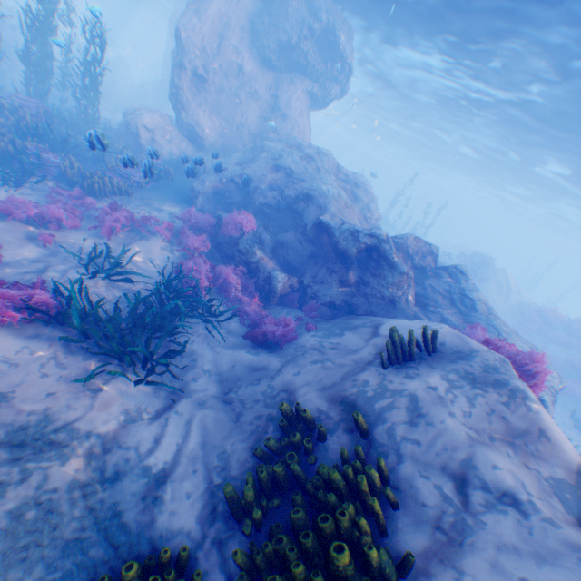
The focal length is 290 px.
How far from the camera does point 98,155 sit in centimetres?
1295

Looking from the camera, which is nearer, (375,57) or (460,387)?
(460,387)

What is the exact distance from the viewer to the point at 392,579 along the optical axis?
115 inches

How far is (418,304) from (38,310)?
10.0 metres

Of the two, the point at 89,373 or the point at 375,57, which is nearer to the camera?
the point at 89,373

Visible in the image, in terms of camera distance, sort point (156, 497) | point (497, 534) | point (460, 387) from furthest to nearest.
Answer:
point (460, 387) → point (156, 497) → point (497, 534)

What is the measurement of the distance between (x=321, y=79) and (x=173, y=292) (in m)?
18.1

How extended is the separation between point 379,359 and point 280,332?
289 centimetres

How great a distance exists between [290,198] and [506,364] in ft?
30.8

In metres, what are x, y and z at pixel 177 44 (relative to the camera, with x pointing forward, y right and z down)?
(14.95, -5.81, -12.63)

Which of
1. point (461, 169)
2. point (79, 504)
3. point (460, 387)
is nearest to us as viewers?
point (79, 504)

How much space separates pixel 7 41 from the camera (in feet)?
71.4

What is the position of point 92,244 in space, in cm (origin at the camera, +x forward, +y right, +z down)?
(847, -578, -134)

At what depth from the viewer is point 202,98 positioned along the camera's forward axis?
1627 cm

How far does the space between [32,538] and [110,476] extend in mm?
929

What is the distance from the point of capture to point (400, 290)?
895 centimetres

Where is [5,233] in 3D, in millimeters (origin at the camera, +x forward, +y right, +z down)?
(7379, -7229, -1441)

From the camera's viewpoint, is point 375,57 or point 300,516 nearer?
point 300,516

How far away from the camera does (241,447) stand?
4.89 m

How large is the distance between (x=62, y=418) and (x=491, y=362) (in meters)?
6.92

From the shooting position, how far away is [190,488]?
13.8ft

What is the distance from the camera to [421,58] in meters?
17.7

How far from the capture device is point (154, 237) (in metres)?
9.80
